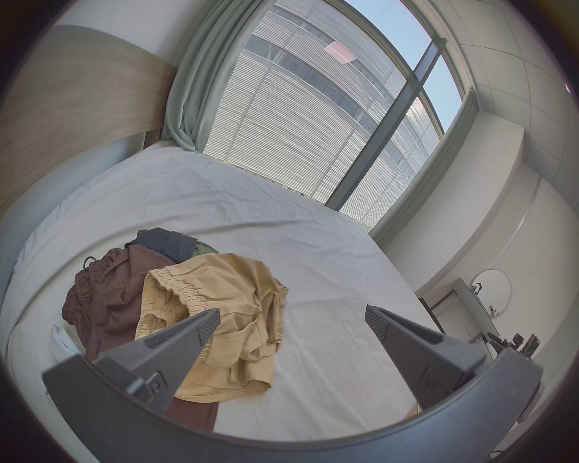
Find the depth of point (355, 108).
107.7 centimeters
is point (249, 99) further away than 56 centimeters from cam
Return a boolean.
true
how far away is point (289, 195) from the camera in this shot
115.1 centimeters
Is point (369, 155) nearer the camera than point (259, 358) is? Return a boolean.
false
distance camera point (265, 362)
24.4 centimeters
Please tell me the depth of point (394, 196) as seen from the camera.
170.3 centimeters
